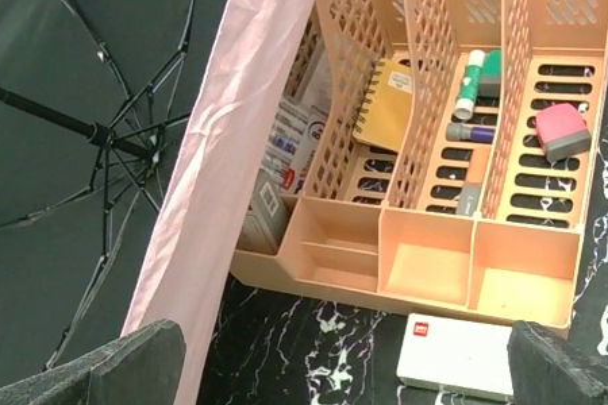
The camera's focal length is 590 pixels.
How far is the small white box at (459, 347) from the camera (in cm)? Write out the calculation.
True size ≈ 5.9 cm
Edge pixels: (454, 391), (463, 320)
Apparent size = √((463 - 454)² + (391 - 320)²) = 72 px
Depth = focal length · true size / apparent size = 590 · 5.9 / 72 = 48.3 cm
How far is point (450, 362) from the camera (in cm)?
48.3
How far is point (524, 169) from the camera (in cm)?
58.0
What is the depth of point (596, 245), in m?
0.532
